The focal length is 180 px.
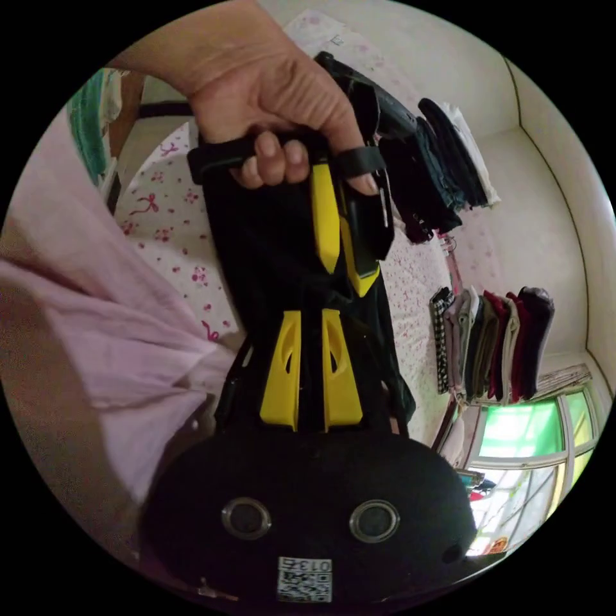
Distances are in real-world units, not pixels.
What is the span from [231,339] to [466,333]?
34.75 inches

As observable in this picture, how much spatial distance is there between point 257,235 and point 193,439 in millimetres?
285

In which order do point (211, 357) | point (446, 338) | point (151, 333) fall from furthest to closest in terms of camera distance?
point (446, 338) → point (211, 357) → point (151, 333)

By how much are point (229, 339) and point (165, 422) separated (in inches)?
5.40

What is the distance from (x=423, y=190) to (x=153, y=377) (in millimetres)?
913

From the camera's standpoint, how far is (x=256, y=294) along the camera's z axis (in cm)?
22.8

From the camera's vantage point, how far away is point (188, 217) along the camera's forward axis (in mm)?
198

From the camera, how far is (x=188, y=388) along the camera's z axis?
180mm

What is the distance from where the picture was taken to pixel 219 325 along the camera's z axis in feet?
0.701

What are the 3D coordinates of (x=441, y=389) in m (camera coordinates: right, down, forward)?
(0.690, 0.389, 0.719)

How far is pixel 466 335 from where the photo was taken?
0.598m

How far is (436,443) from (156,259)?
1.344 meters

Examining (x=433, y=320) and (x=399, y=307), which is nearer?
(x=399, y=307)

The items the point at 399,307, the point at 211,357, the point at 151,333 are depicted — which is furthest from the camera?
the point at 399,307

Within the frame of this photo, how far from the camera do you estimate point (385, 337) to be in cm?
38.4

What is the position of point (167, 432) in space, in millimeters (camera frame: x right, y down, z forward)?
(-169, 145, 152)

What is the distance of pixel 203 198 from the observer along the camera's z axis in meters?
0.209

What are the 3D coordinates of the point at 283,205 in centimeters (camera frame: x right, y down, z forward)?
(-3.5, -16.9, 25.4)

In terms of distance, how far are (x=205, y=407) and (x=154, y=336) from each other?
10.5 centimetres

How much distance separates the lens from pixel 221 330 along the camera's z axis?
0.703ft

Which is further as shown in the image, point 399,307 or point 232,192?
point 399,307

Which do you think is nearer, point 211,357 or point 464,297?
point 211,357

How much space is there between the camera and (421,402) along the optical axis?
1.879 ft
